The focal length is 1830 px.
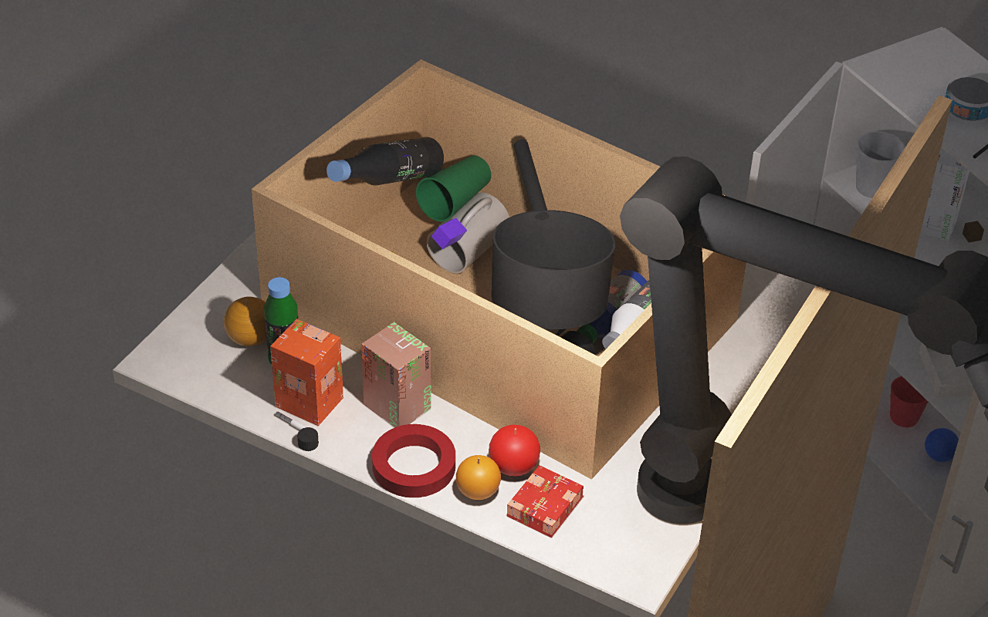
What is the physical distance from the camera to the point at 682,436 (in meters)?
2.364

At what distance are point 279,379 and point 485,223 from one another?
44.2cm

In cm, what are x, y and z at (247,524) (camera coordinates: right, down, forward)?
(-46.4, 40.6, 343.1)

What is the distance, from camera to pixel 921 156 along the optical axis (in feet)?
8.230

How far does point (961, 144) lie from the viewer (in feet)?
10.045

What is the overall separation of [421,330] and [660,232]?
511 millimetres

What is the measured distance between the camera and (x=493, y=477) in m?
2.458

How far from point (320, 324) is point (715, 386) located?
23.14 inches

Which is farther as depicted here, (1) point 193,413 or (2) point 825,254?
(1) point 193,413

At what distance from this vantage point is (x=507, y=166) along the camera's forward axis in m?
2.856

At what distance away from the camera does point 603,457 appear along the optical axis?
8.271 ft

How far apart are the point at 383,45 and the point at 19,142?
0.927 m

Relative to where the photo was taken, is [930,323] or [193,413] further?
[193,413]

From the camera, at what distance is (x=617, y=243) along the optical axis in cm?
280.2

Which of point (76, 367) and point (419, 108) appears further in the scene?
point (76, 367)

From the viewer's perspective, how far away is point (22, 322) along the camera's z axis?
3.813 m

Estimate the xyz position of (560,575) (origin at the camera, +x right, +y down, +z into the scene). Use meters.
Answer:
(0.088, 0.353, 2.408)
